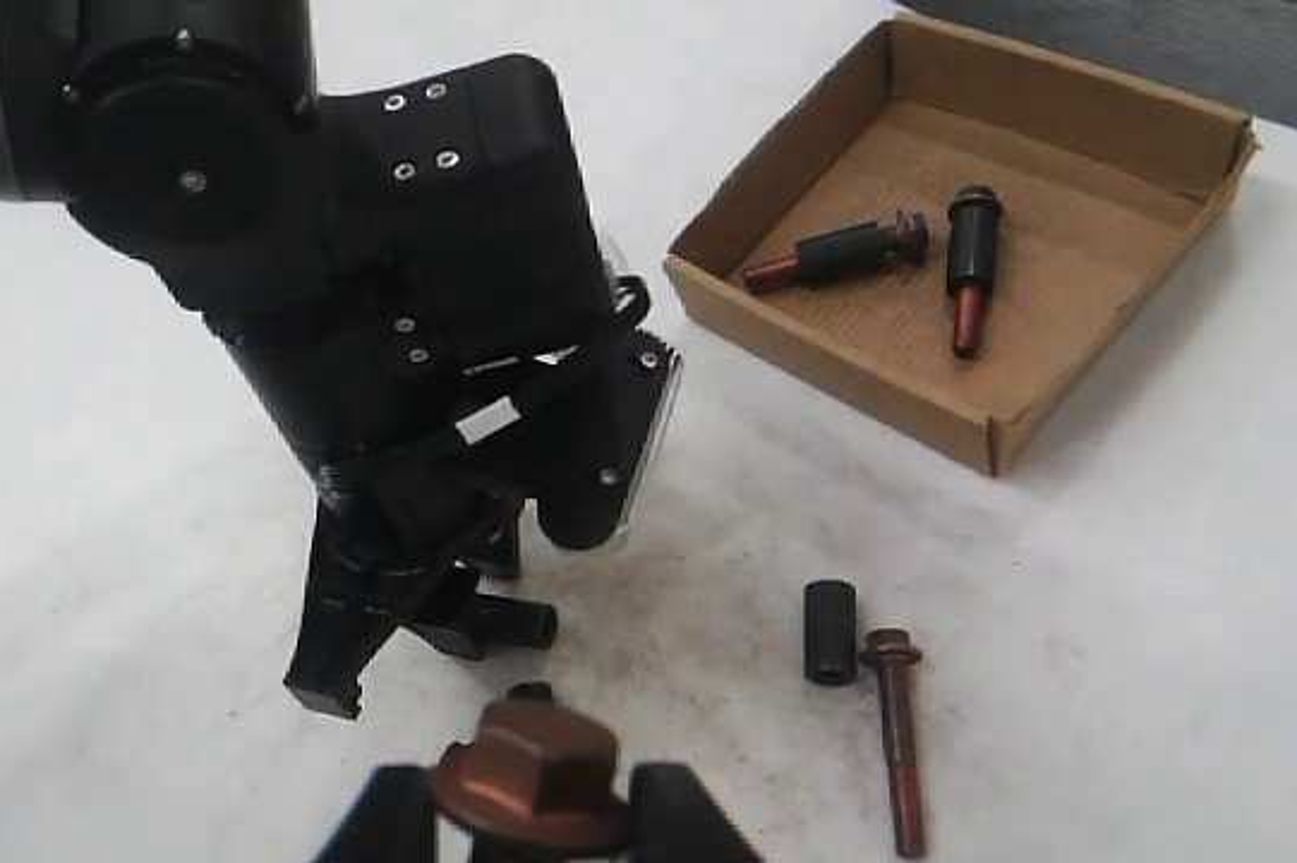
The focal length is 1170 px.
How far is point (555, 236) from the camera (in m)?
0.299
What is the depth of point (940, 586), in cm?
42.0
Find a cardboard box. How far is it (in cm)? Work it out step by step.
Location: (1111, 109)
Opposite edges: (817, 384), (1085, 64)
Apparent size = √((1085 − 817)² + (384 − 64)²) = 417 px
Actual size ≈ 15.9 cm
Depth = focal length × actual size / apparent size = 1170 × 15.9 / 417 = 44.6 cm
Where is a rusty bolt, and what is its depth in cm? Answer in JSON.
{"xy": [526, 780], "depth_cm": 10.7}
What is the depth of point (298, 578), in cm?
51.5
